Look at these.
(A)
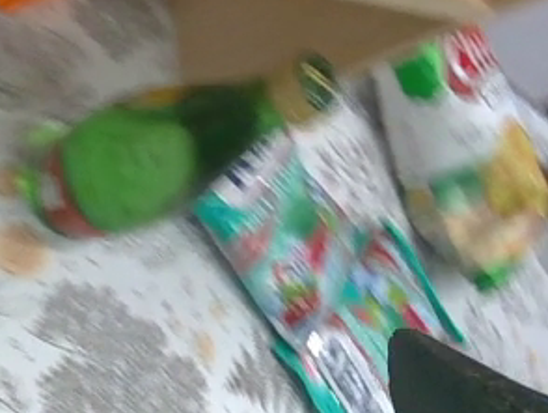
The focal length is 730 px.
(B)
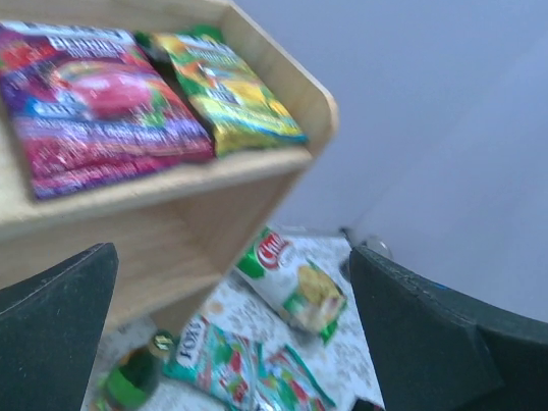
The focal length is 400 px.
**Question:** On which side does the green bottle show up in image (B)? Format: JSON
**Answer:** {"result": "left"}

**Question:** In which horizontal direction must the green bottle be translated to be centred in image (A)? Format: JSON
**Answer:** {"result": "right"}

